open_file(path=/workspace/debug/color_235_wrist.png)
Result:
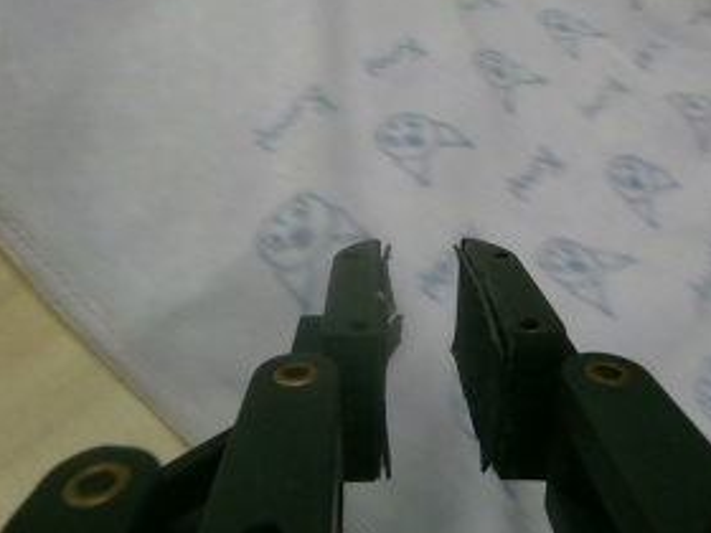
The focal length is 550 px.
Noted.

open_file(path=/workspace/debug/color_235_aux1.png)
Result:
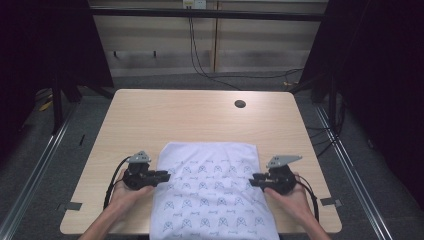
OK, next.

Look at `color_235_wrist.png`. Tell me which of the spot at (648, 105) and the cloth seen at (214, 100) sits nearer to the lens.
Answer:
cloth seen at (214, 100)
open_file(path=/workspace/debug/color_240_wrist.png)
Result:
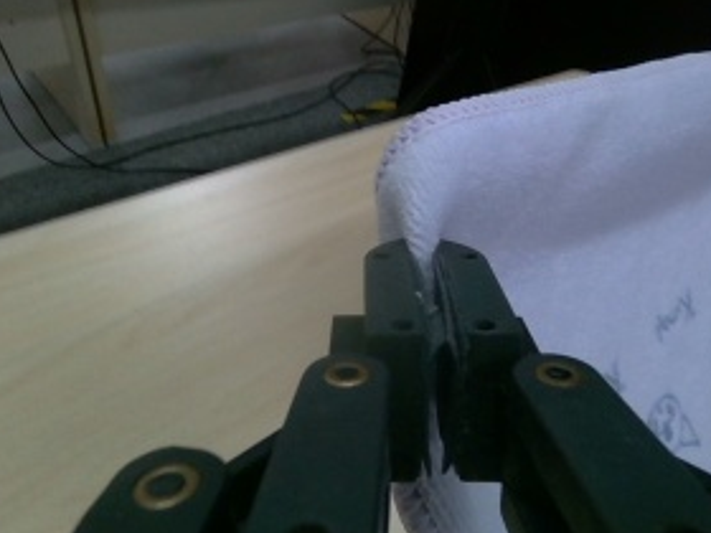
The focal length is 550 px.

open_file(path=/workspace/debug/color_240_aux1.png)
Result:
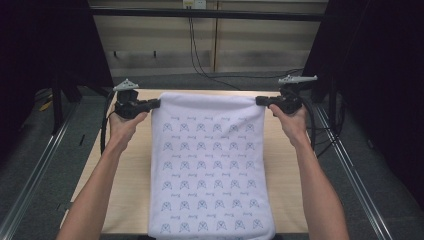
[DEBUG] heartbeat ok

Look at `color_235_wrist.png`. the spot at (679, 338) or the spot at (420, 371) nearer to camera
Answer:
spot at (420, 371)
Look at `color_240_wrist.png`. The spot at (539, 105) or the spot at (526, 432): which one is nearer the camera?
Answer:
spot at (526, 432)
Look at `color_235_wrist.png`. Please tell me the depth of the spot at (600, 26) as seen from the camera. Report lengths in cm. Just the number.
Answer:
22.9
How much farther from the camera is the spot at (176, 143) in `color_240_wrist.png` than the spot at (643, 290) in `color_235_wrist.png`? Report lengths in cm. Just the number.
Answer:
138.1
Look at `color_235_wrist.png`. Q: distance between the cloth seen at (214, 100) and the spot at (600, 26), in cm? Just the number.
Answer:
17.1
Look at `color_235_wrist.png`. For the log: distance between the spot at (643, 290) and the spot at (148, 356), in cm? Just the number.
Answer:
13.7
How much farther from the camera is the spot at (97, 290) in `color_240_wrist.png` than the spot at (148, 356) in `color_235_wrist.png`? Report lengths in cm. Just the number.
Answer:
20.6
